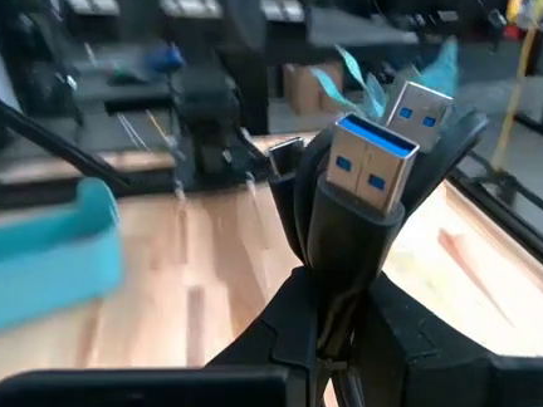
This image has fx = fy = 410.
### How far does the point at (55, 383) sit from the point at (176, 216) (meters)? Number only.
0.551

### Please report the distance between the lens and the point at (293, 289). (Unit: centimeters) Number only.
8.8

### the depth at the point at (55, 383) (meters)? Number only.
0.035

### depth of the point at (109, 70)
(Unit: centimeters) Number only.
98.0

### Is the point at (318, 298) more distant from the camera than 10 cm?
no

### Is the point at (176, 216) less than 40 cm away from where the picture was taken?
no

